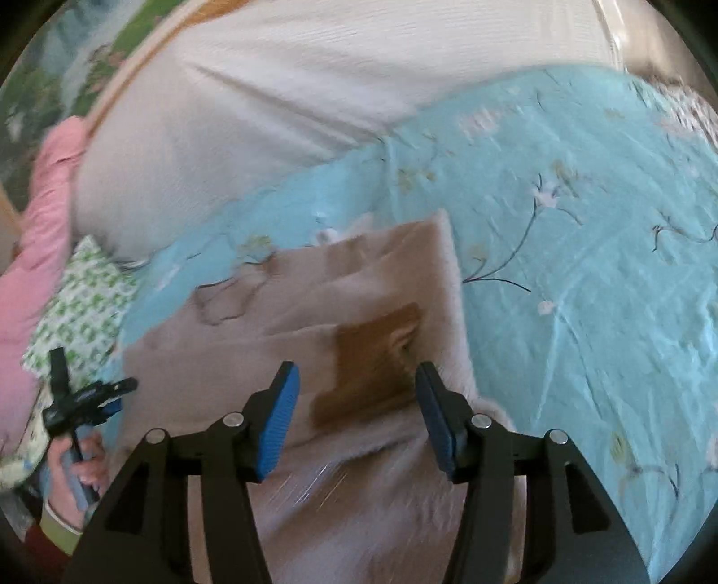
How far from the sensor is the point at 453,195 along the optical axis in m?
0.284

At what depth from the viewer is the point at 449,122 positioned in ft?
1.165

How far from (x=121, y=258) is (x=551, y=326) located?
83.1 cm

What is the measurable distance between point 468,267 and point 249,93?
438mm

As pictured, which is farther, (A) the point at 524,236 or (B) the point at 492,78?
(B) the point at 492,78

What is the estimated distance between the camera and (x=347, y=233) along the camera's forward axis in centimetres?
34.4

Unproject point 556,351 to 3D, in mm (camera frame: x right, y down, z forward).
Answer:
(134, 36, 150)

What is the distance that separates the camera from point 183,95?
1.014 ft

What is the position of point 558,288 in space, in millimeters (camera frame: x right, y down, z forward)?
(154, -8, 173)

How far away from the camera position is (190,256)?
0.451 meters

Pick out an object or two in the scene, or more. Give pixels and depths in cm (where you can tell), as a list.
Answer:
- sweater [269, 333]
- sheet [584, 270]: 16.7 cm
- pink cloth [41, 216]
- pillow [81, 310]
- brown cuff [373, 355]

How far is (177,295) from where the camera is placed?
1.333 feet

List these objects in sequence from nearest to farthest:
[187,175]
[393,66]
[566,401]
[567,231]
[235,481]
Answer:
[235,481]
[566,401]
[567,231]
[393,66]
[187,175]

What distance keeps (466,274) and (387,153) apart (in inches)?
10.13

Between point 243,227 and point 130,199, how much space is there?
310 mm

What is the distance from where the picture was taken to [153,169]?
15.25 inches

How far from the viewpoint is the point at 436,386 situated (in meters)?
0.096

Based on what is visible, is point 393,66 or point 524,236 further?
point 393,66
